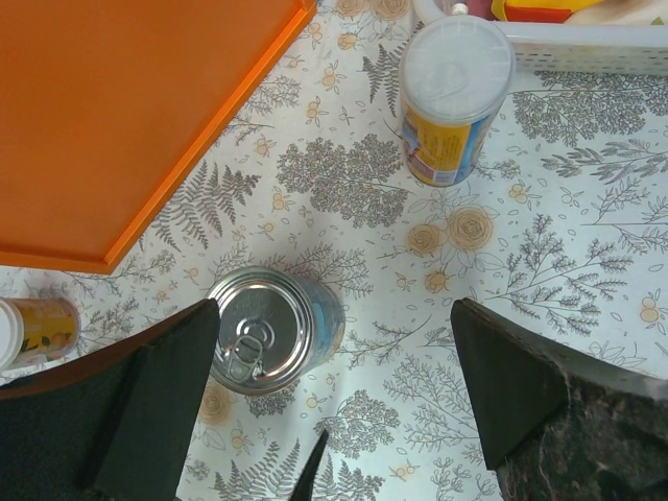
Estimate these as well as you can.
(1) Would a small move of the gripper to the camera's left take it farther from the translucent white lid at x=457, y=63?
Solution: yes
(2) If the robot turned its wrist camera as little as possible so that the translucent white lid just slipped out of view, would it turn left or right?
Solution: left
